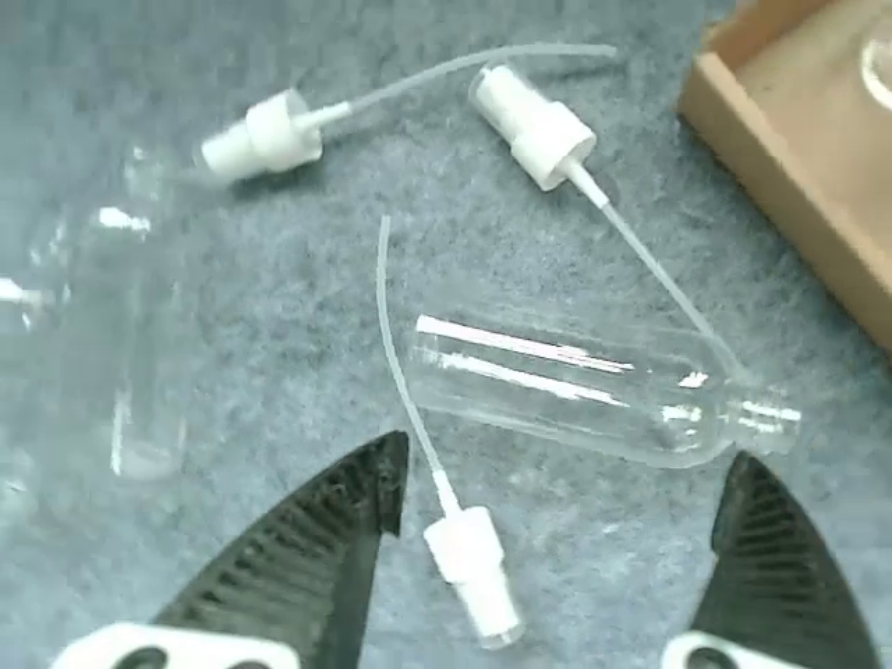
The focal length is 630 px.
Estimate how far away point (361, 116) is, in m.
0.23
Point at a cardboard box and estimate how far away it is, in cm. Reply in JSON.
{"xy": [775, 96], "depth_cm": 19.8}
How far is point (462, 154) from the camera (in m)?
0.22
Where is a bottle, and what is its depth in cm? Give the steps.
Position in the image: (648, 396)
Endpoints: (409, 361), (801, 417)
Apparent size = √((801 − 409)² + (417 − 361)²) = 396 px
Real size ≈ 12.9 cm
Depth = focal length × real size ÷ apparent size = 630 × 12.9 ÷ 396 = 20.5 cm
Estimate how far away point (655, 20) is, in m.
0.21
